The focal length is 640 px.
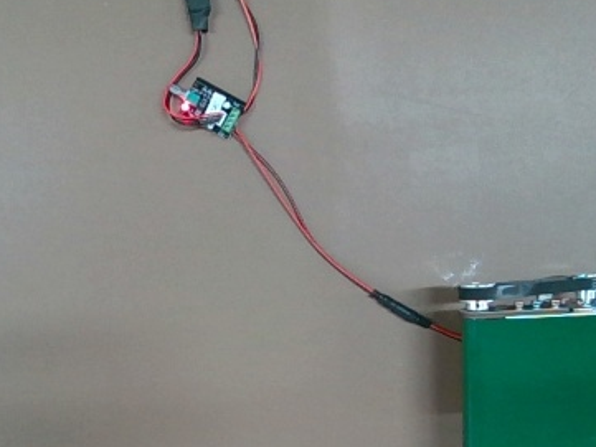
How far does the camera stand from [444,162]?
588 millimetres

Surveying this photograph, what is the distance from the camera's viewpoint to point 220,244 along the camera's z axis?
576 millimetres

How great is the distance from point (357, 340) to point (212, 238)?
161 mm

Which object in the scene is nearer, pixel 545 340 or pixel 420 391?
pixel 545 340

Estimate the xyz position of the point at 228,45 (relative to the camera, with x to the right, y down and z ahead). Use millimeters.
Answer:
(-62, -153, 573)

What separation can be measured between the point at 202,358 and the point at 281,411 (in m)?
0.089

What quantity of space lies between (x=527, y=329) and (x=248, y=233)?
0.244 meters

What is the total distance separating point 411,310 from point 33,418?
366 millimetres

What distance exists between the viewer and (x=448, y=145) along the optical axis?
1.928 ft

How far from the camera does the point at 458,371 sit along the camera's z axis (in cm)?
59.1

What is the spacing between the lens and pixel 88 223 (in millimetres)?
568

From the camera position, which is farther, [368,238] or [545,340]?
[368,238]

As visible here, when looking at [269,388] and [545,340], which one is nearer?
[545,340]

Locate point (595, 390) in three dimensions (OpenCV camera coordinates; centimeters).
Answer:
(23.6, 13.4, 52.6)

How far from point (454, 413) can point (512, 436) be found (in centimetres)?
7.4

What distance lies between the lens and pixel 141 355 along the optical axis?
1.877 ft

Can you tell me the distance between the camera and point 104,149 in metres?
0.568

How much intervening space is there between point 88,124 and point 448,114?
31.6 cm

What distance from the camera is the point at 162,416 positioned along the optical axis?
0.574 m

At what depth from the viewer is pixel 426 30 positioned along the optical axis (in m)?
0.585

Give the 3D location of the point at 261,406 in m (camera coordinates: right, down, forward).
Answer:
(-0.034, 0.170, 0.580)
